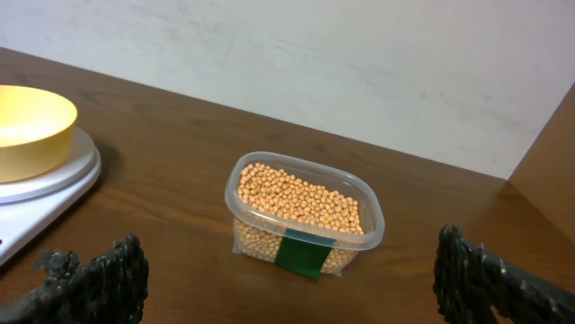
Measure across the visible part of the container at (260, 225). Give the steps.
Real span ~ 14.7 cm
Opposite edges: (225, 195), (382, 234)
Apparent span = sqrt((382 - 225)**2 + (234 - 195)**2) = 162 px
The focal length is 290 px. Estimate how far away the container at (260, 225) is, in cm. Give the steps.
Distance from the camera = focal length * real span / apparent span = 290 * 14.7 / 162 = 26.3 cm
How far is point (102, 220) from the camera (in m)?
0.294
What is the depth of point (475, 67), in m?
0.566
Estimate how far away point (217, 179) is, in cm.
39.3
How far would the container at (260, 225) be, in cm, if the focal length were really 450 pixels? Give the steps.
Distance from the camera = focal length * real span / apparent span = 450 * 14.7 / 162 = 40.8 cm
